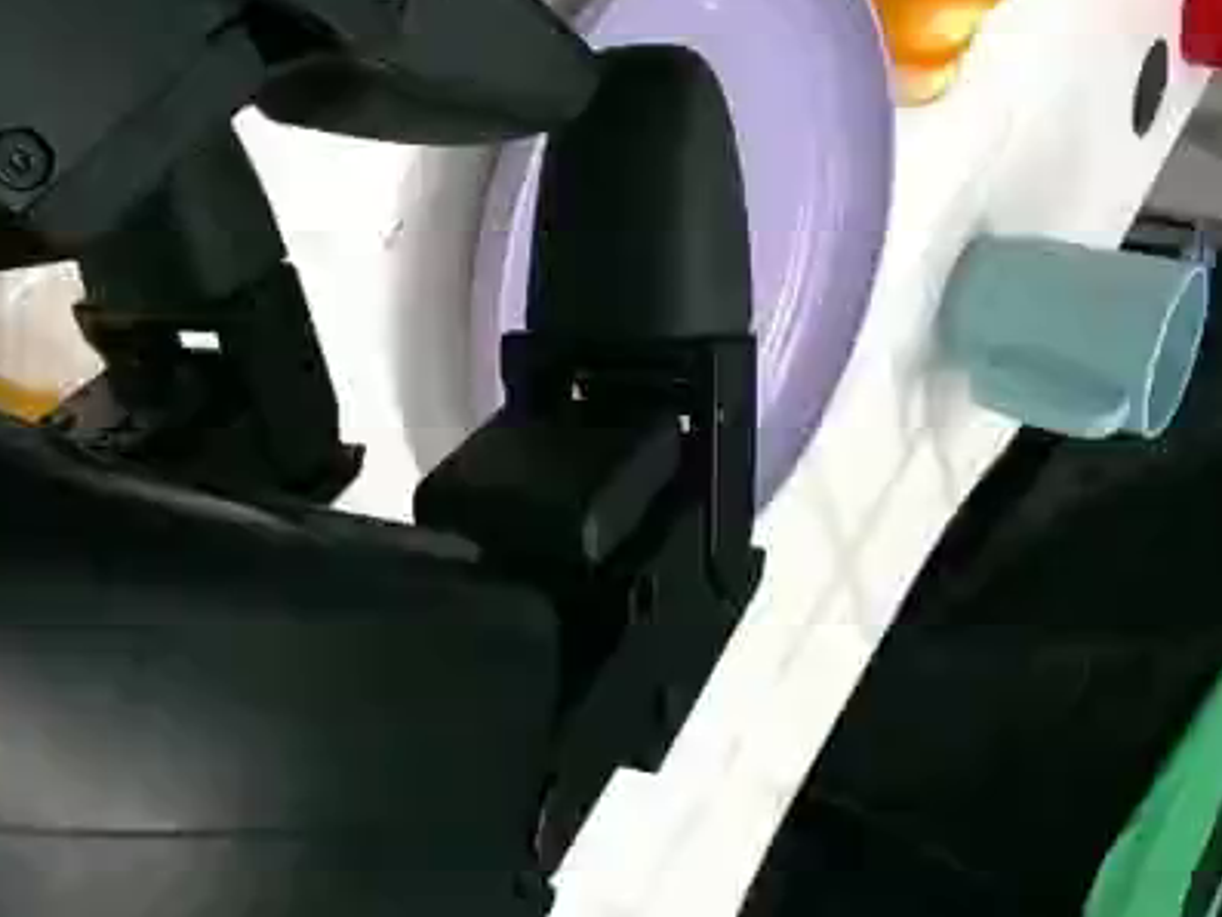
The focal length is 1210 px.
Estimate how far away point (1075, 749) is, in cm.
88.0
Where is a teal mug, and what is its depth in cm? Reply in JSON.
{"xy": [1072, 336], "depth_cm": 50.8}
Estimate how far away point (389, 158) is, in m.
0.273
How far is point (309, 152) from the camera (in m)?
0.255
